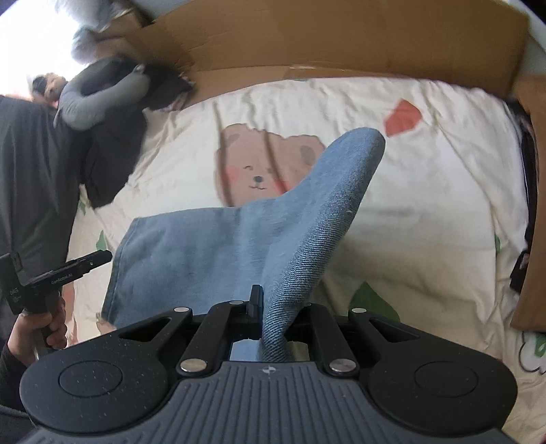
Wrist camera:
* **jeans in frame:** Yes
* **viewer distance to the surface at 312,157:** 14.6 inches
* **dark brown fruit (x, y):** No dark brown fruit visible
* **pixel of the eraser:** Not in frame
